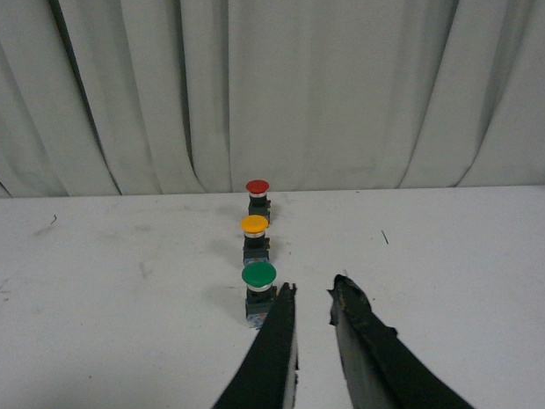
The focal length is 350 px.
Checking: how far is point (271, 261) from my camera right now? In metres, please. Format: JSON
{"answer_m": 0.525}

Compute the depth of point (15, 339) in camera coordinates. In metres, please. Format: JSON
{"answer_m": 0.411}

Measured from the camera, is point (458, 227) farther than point (327, 198)? Format: JSON
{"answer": false}

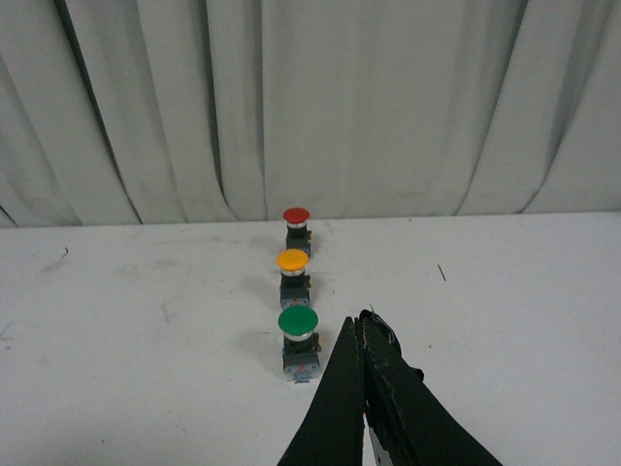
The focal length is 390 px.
Checking: how far is point (33, 412) from my camera right now? In metres, please. Format: JSON
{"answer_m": 0.382}

Compute the depth of point (591, 128) in camera coordinates. In metres, please. Format: JSON
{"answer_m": 0.576}

Measured from the camera, is point (83, 160) farther than point (333, 399)? Format: JSON
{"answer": true}

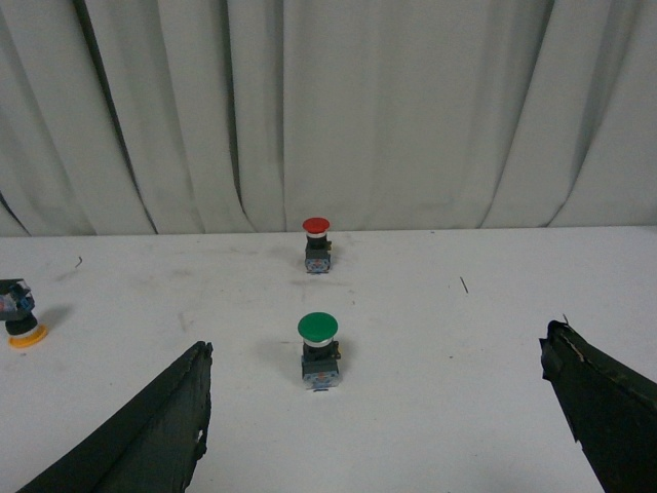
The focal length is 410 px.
Checking: how far is point (260, 298) from my camera right now? In metres, please. Format: JSON
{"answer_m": 0.555}

Compute the depth of point (424, 478) in camera coordinates. In metres, please. Format: JSON
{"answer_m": 0.339}

Measured from the camera, is point (608, 162) farther than point (110, 321)? Format: JSON
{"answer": true}

